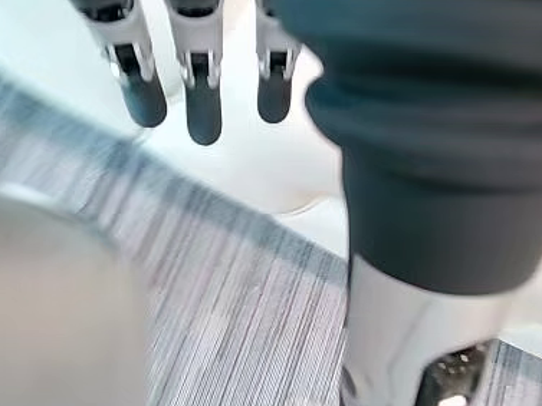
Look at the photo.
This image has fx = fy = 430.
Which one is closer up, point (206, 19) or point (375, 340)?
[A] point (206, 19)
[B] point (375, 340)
[B]
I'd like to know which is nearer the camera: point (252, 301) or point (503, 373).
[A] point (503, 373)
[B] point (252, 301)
[B]
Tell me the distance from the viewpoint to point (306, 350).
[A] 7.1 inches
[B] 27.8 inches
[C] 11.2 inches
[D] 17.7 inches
[B]
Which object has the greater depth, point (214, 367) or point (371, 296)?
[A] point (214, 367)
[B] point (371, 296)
[A]
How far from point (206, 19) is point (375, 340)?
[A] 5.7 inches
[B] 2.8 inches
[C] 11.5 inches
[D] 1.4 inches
[A]
